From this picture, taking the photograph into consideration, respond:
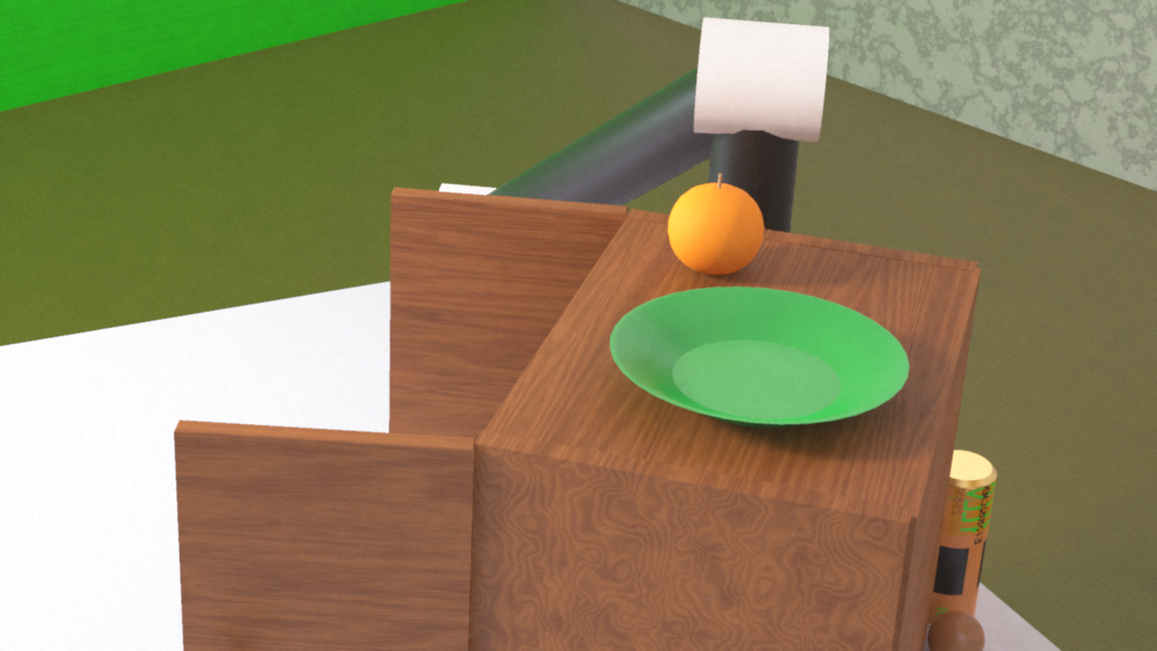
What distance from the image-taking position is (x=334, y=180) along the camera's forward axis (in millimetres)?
4207

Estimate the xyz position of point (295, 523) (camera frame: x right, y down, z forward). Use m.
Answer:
(-0.167, 0.117, 1.218)

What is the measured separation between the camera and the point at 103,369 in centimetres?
191.8

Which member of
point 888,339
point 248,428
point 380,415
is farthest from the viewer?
point 380,415

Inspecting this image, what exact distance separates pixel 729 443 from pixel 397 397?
446 mm

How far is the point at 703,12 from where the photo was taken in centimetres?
516.9

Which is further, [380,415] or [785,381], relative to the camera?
[380,415]

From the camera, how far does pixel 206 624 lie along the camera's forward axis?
1.252m

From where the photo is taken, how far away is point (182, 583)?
4.068 feet

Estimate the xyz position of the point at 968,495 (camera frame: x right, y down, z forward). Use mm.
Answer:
(291, 127, 1547)

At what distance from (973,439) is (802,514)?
2.269 meters

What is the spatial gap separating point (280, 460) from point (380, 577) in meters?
0.096

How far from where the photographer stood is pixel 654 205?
13.682 ft

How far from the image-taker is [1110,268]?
13.123 feet

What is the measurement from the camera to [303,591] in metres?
1.239

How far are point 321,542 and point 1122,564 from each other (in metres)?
2.071

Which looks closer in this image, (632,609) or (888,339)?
(632,609)

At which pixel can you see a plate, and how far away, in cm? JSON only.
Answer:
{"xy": [759, 355], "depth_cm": 130.5}
